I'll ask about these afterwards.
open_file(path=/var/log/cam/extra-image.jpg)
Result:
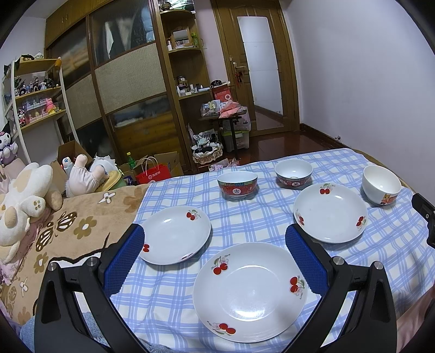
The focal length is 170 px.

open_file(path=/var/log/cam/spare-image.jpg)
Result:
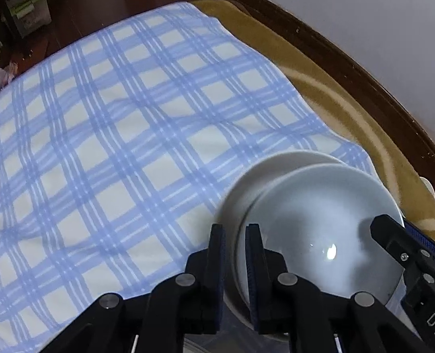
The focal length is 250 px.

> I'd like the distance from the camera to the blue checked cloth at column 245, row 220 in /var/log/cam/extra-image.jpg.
379 mm
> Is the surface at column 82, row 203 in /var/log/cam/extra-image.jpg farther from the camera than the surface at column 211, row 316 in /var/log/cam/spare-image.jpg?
yes
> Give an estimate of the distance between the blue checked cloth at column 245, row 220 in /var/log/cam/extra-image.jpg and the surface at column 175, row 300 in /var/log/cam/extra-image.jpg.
234 mm
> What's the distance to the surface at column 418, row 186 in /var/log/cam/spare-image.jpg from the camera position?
250 mm
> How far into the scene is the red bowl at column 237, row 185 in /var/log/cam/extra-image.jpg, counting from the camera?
410 mm
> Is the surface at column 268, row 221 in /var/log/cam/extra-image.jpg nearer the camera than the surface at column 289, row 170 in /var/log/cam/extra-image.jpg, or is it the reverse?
the surface at column 268, row 221 in /var/log/cam/extra-image.jpg
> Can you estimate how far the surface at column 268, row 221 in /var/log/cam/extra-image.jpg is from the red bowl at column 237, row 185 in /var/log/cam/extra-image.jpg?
118 mm
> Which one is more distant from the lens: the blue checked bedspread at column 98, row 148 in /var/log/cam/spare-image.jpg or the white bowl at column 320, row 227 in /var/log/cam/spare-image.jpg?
the blue checked bedspread
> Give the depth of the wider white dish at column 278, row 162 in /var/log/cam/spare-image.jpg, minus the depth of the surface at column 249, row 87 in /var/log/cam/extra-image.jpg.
-1653 mm
